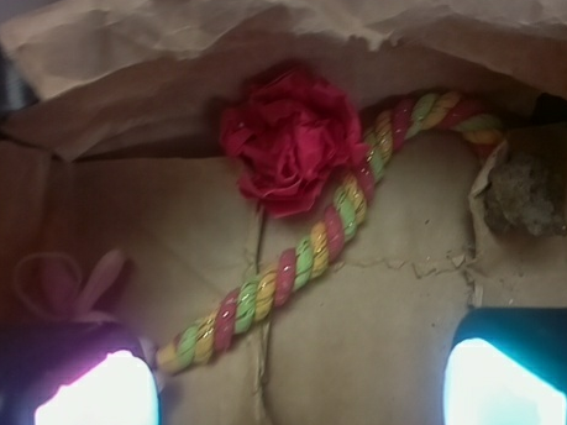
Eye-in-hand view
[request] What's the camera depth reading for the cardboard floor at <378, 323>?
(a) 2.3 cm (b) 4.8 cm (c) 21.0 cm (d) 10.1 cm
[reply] c
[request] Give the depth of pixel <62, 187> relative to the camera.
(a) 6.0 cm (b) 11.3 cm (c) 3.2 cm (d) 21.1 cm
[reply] d
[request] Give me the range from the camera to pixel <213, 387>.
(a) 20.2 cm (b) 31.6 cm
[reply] a
